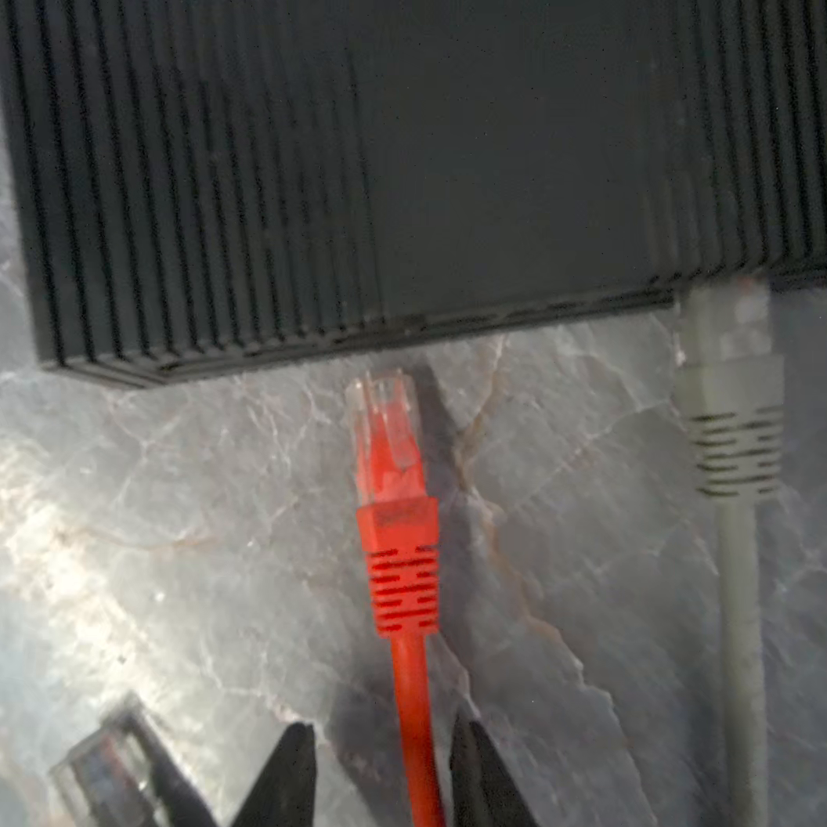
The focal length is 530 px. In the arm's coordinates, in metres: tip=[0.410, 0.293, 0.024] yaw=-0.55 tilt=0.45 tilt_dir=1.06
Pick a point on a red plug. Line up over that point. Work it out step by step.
Red plug: at (398, 511)
Going straight down, the gripper lands at: (376, 721)
Error right in the picture ≈ 0.003 m
Error up in the picture ≈ 0.041 m
Picture right, in the arm's axes = (cos(yaw), sin(yaw)) = (cos(-0.55), sin(-0.55)) = (0.853, -0.523)
Picture up, in the arm's axes = (-sin(yaw), cos(yaw)) = (0.523, 0.853)
Move = error right × picture right + error up × picture up = 0.003 × (0.853, -0.523) + 0.041 × (0.523, 0.853) = (0.024, 0.033) m
Goal = tip + move = (0.410, 0.293) + (0.024, 0.033) = (0.434, 0.326) m
Distance to move = √(0.024² + 0.033²) = 0.041 m
Lined up to begin with (within 0.02 m)? 0.041 ≥ 0.02, so no
